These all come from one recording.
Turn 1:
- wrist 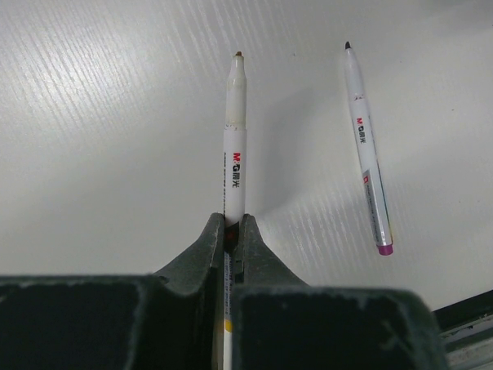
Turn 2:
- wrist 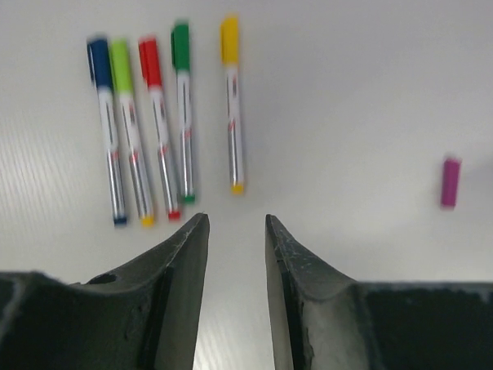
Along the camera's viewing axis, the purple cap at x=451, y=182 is 26.8 cm out.
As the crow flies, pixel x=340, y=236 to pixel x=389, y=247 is 4.4 cm.
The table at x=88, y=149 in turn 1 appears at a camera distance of 19.0 cm.
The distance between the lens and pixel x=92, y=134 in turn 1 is 18.9 cm.
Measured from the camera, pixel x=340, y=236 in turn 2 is 25.8 cm away.
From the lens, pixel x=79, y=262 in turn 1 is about 20.3 cm away.
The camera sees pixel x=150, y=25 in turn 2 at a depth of 24.9 cm.
